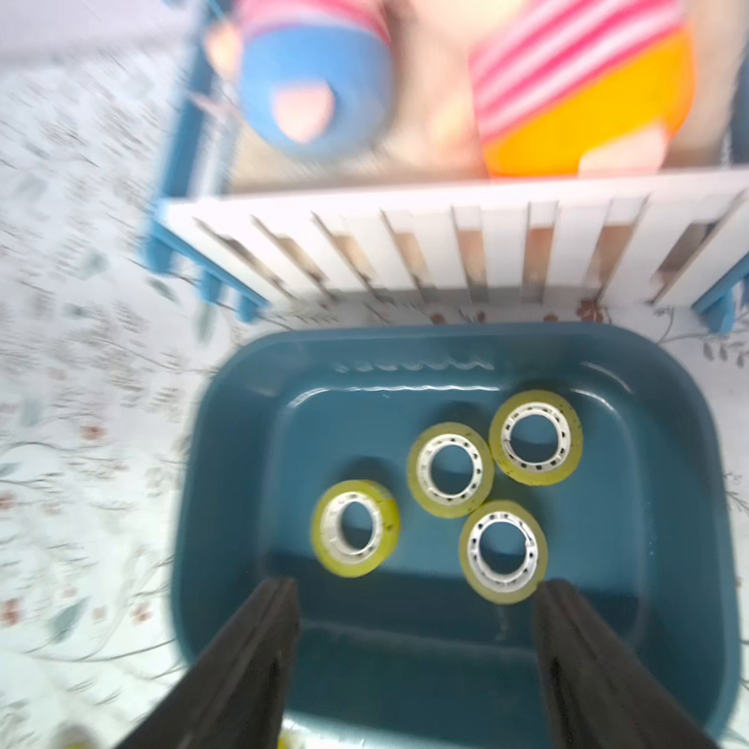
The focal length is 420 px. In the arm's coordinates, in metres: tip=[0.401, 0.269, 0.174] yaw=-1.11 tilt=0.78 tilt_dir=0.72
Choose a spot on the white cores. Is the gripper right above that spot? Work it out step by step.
White cores: at (502, 551)
Spot straight below the gripper: (479, 545)
Error right in the picture ≈ 0.012 m
Error up in the picture ≈ -0.004 m
Picture right, in the arm's axes = (cos(yaw), sin(yaw)) = (cos(-1.11), sin(-1.11)) = (0.445, -0.896)
Picture up, in the arm's axes = (-sin(yaw), cos(yaw)) = (0.896, 0.445)
Move = error right × picture right + error up × picture up = 0.012 × (0.445, -0.896) + (-0.004) × (0.896, 0.445) = (0.002, -0.013) m
New position = tip + move = (0.401, 0.269) + (0.002, -0.013) = (0.403, 0.256) m
Distance to move = √(0.002² + (-0.013)²) = 0.013 m
Lined up (within 0.02 m)? 0.013 < 0.02, so yes
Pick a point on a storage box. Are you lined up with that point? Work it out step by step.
Storage box: at (221, 518)
Spot straight below the gripper: (479, 545)
Error right in the picture ≈ -0.138 m
Error up in the picture ≈ 0.012 m
Picture right, in the arm's axes = (cos(yaw), sin(yaw)) = (cos(-1.11), sin(-1.11)) = (0.445, -0.896)
Picture up, in the arm's axes = (-sin(yaw), cos(yaw)) = (0.896, 0.445)
Move = error right × picture right + error up × picture up = -0.138 × (0.445, -0.896) + 0.012 × (0.896, 0.445) = (-0.051, 0.129) m
New position = tip + move = (0.401, 0.269) + (-0.051, 0.129) = (0.350, 0.398) m
Distance to move = √((-0.051)² + 0.129²) = 0.139 m
Lined up (within 0.02 m)? 0.139 ≥ 0.02, so no
